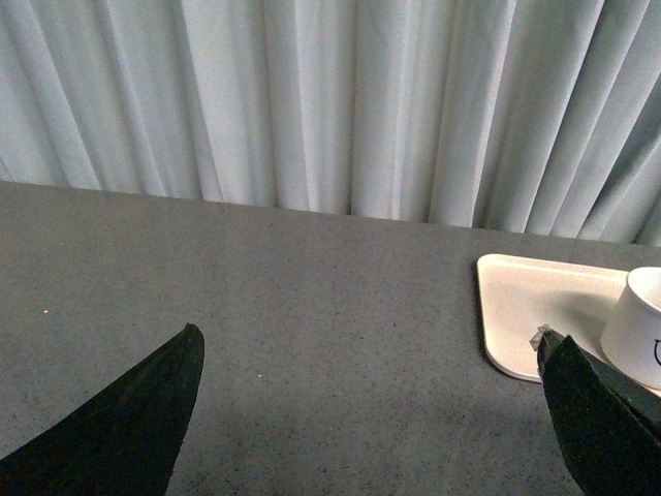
How close are the fingertips to the mug, distance-wise?

around 40.4 cm

